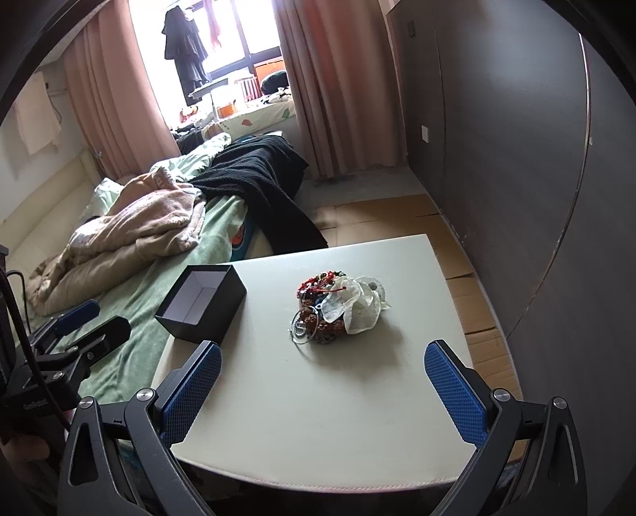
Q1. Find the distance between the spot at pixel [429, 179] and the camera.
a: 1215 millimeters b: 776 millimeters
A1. a

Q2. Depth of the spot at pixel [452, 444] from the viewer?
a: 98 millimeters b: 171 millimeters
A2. b

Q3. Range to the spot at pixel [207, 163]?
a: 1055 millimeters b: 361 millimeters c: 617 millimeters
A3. a

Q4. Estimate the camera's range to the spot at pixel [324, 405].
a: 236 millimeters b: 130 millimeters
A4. a

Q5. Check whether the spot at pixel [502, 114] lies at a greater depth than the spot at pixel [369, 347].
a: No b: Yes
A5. b

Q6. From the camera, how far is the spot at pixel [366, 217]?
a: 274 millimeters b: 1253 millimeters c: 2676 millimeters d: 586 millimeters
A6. b

